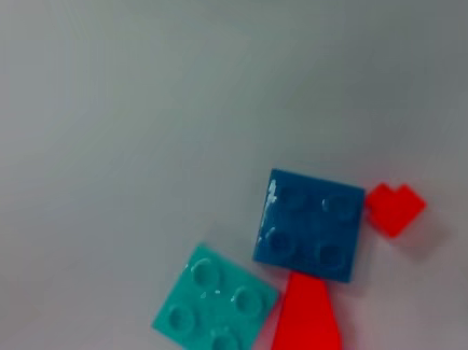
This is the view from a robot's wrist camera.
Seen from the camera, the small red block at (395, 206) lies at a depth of 21cm.
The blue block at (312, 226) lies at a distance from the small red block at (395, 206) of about 3cm.
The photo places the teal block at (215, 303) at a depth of 21cm.
